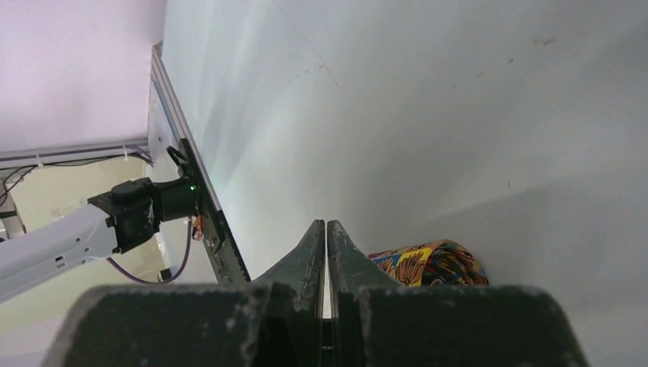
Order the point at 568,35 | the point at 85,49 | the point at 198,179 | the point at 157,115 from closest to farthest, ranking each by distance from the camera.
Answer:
1. the point at 568,35
2. the point at 198,179
3. the point at 85,49
4. the point at 157,115

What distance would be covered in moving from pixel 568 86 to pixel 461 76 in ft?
0.161

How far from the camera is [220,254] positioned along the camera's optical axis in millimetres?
524

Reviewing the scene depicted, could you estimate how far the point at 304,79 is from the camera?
275 mm

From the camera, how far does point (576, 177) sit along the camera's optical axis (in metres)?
0.139

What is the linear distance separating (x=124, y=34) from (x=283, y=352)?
0.709m

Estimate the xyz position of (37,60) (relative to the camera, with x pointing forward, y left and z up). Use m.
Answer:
(0.549, 0.488, 0.209)

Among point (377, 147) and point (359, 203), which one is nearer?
point (377, 147)

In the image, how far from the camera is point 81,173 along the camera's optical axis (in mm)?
767

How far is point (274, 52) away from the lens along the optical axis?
0.303 m

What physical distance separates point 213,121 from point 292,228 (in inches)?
8.33

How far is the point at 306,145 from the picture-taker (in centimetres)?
28.9

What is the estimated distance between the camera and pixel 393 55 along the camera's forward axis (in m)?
0.201

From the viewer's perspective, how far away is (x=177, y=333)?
31mm

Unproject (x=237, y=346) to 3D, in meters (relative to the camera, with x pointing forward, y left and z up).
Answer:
(0.030, 0.008, -0.015)

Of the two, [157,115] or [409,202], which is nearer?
[409,202]

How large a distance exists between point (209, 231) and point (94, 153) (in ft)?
1.495
